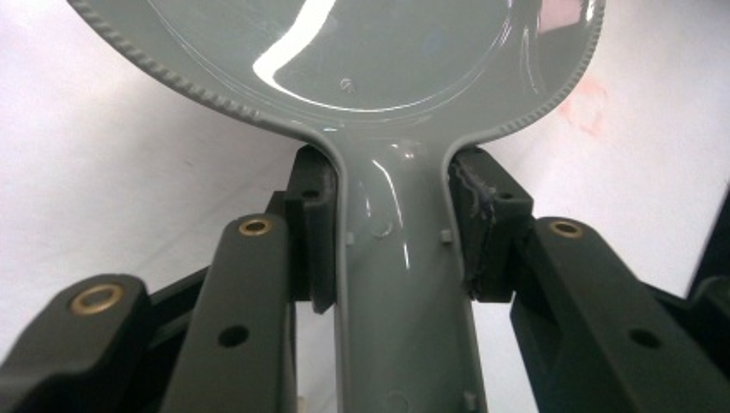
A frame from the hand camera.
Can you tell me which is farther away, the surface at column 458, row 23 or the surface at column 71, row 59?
the surface at column 71, row 59
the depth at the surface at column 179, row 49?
105 mm
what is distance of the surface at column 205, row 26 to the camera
113 mm
